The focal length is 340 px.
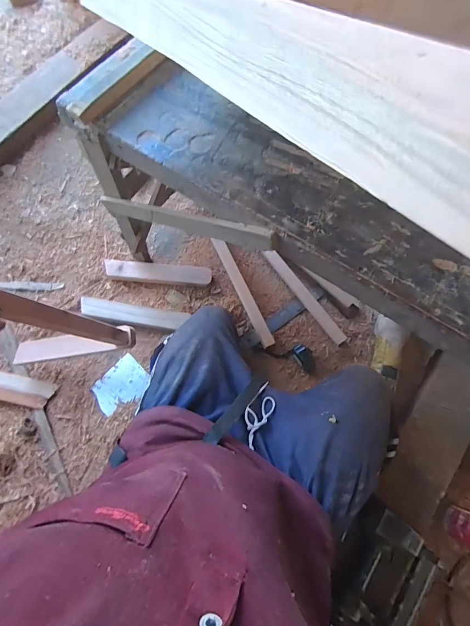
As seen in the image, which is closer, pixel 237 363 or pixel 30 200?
pixel 237 363

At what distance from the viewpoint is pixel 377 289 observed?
0.46m

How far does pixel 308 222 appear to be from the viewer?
1.587 feet

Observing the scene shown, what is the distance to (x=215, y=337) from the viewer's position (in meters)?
0.72

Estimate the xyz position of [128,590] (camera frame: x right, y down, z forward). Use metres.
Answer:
(-0.062, 0.161, 0.204)

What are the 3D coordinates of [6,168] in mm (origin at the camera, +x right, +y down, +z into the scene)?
(-742, -471, 1043)

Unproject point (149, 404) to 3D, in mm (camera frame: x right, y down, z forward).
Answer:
(-154, 162, 608)

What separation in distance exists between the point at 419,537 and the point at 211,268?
748mm

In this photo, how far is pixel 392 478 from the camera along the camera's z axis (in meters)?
0.78

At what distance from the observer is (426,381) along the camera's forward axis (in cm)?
87.4

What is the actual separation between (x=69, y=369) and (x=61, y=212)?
1.645 feet

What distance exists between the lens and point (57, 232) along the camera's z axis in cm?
100.8

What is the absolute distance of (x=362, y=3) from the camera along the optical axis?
0.82 metres

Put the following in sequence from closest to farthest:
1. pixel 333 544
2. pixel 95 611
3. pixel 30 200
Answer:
pixel 95 611 → pixel 333 544 → pixel 30 200

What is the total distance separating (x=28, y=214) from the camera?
101.8cm

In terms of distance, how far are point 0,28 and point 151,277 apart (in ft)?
4.41

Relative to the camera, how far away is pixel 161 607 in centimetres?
20.5

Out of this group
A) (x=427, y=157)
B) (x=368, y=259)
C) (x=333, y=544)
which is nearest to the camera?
(x=427, y=157)

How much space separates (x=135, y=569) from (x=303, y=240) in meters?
0.40

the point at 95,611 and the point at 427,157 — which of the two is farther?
the point at 95,611

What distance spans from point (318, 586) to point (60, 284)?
88.4 cm

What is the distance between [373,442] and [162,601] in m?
0.49

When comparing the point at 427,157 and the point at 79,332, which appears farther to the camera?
the point at 79,332
